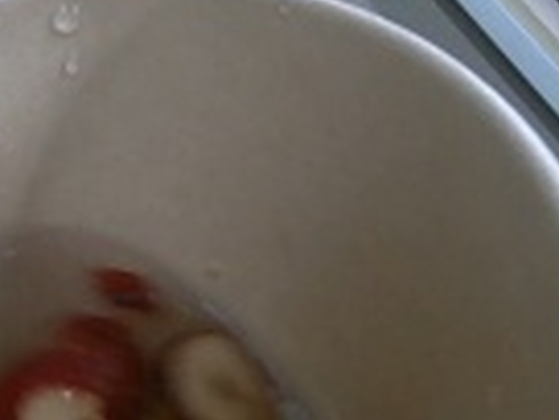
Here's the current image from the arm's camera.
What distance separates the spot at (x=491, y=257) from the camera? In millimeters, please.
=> 95
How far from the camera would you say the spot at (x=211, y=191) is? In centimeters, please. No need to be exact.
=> 12
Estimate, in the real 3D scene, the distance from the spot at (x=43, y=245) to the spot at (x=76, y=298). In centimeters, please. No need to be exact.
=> 1
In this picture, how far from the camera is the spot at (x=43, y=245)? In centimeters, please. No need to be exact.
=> 12
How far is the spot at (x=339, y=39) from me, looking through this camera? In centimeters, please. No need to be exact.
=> 10
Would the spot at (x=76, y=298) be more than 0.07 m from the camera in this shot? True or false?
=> true
